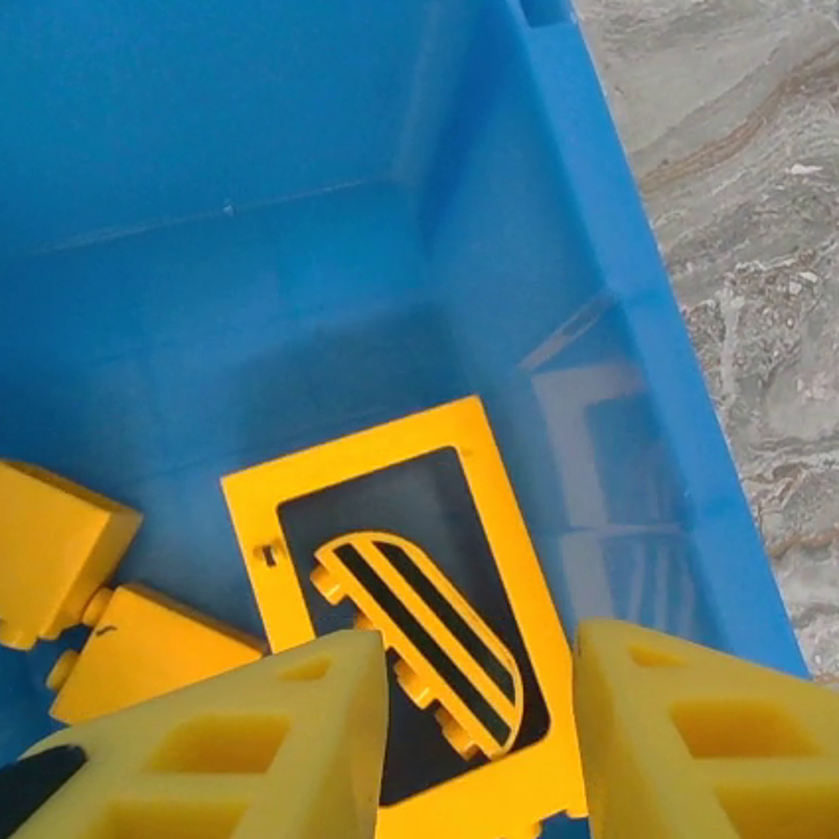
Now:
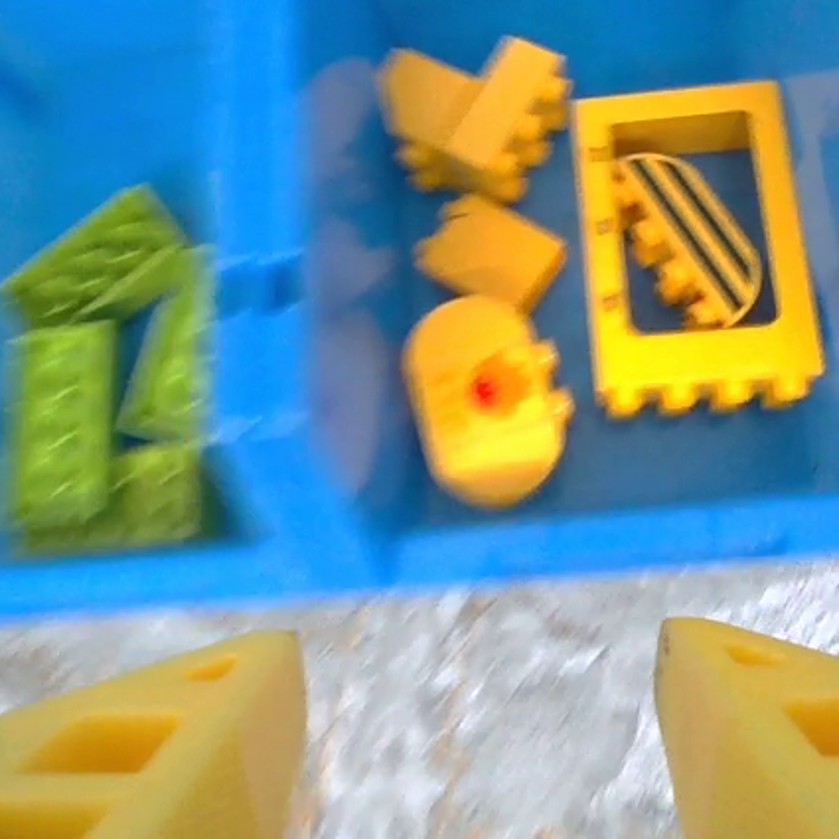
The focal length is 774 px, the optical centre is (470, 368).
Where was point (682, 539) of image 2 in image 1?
out of view
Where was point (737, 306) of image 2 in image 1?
[505, 729]
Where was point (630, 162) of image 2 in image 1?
[335, 550]
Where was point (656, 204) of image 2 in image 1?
[381, 604]
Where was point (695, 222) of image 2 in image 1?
[433, 621]
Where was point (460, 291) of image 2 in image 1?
hidden
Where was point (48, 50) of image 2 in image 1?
out of view
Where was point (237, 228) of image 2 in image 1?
out of view
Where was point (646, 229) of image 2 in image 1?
hidden
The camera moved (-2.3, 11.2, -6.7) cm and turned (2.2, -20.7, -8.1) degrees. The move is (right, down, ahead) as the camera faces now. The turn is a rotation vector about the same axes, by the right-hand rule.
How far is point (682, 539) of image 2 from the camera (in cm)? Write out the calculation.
Same point in image 1: out of view, so can't triangulate
Depth ≈ 19.3 cm
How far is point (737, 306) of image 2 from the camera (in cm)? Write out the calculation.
Same point in image 1: (505, 729)
Lens distortion: small
Without the rotation = (505, 729) rotated by (-2.2, 20.7, 8.1) degrees = (745, 817)
Parallax in y = 817 - 306 = 511 px
Pixels from centre = 817 - 368 = 449 px
Depth = (focal length × move down - pixels from centre × move ahead) / parallax = (774 × 11.2 - 449 × (-6.7)) / 511 = (8668.8 - (-3008.3)) / 511 = 11677.1 / 511 = 22.9 cm
